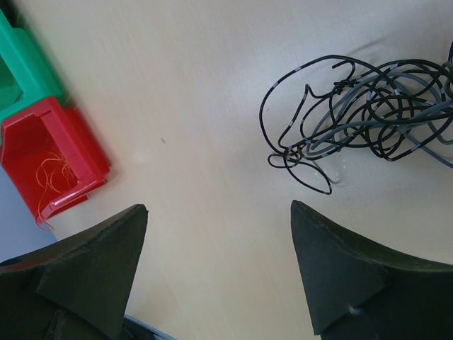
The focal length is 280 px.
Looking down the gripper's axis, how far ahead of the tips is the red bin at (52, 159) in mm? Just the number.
227
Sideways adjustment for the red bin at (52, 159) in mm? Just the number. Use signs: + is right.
-279
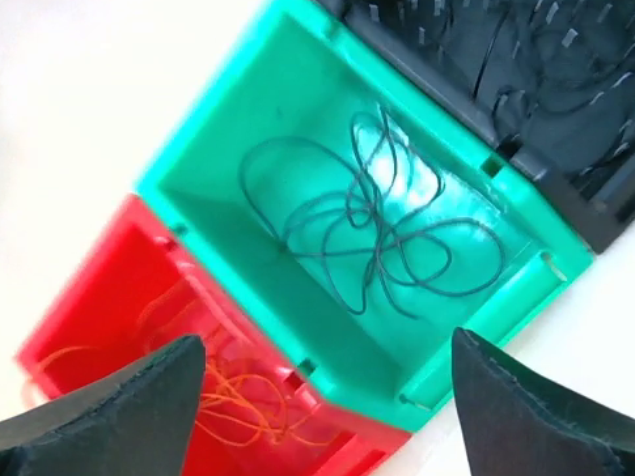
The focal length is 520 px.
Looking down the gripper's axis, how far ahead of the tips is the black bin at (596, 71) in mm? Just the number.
156
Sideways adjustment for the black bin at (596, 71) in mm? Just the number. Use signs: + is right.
129
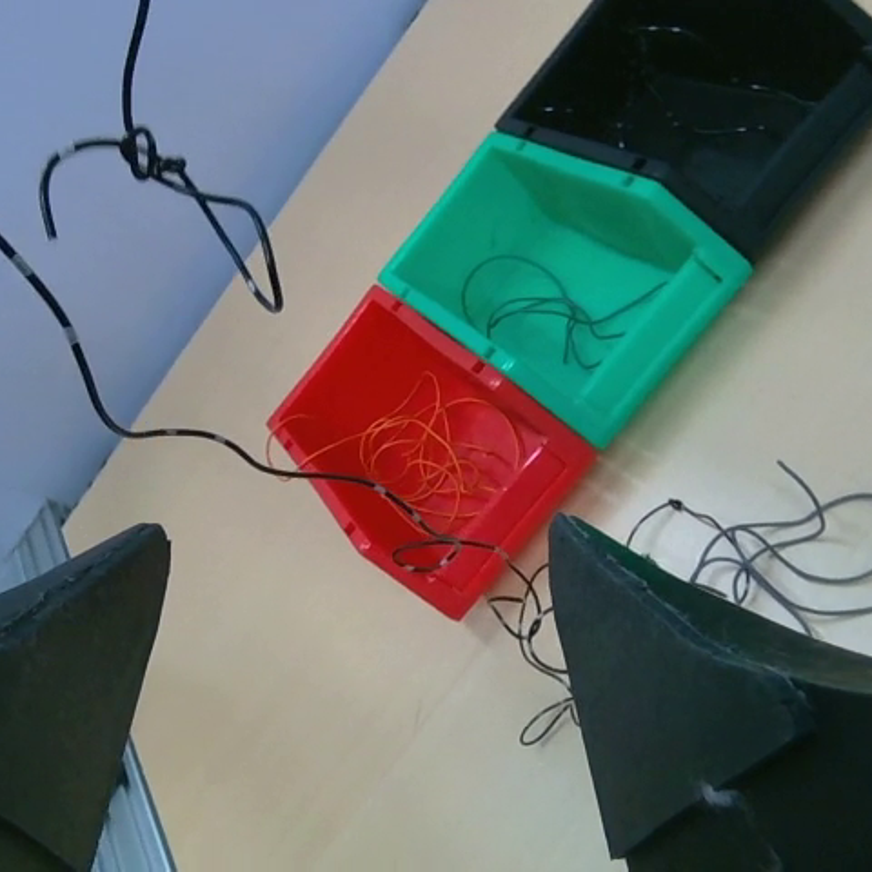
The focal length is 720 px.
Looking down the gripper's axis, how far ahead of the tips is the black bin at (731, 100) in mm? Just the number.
357
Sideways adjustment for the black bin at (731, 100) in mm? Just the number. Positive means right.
221
